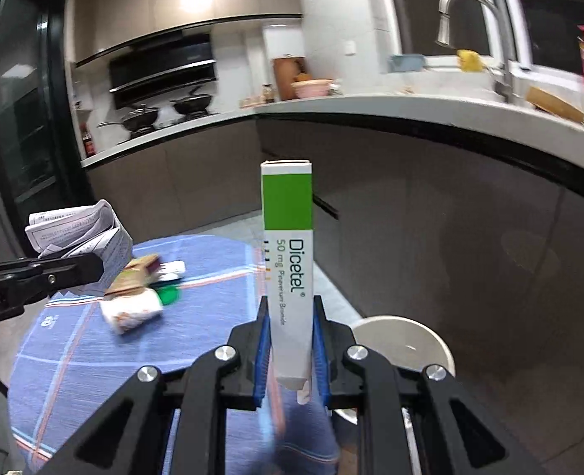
Distance of the point at column 403, row 31 from the lens?
(a) 0.221 metres
(b) 0.971 metres
(c) 0.463 metres
(d) 2.037 metres
b
How far off is the point at column 96, row 360 from whoever took this picture?
(a) 0.117 metres
(b) 0.255 metres
b
Please estimate how far the point at column 503, row 163 lies from the point at column 435, row 296.
(a) 0.361 metres
(b) 0.725 metres
(c) 0.179 metres
a
What's the distance between the point at column 230, row 149 and the point at column 360, row 115?
(a) 1.791 metres
(b) 0.879 metres
(c) 1.255 metres
(d) 0.616 metres
c
Which is the more faraway one, the point at column 230, row 149 or the point at column 503, row 163?
(a) the point at column 230, row 149
(b) the point at column 503, row 163
a
Guess how far the point at column 319, row 83 is from the lens.
(a) 3.098 metres
(b) 1.476 metres
b
